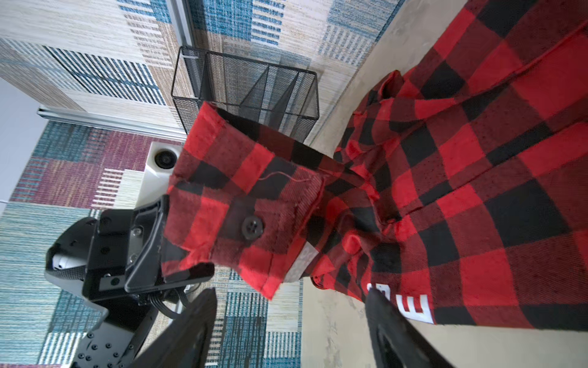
(1) To line the hand up with the dark button at (254, 233), how far left or right, and how far up or down in centimetres?
Solution: Left by 2.0 cm; up by 0.6 cm.
(2) how far till the fingertips are even with the dark button at (254, 233)
Use centimetres.
Solution: Approximately 3.6 cm.
(3) how much left or right till im lined up with the cloth at (444, 216)
Use centimetres.
Solution: Right by 16.2 cm.
(4) What depth would a depth sensor at the camera report for the cloth at (444, 216) in centimetres?
Solution: Approximately 21.4 cm.
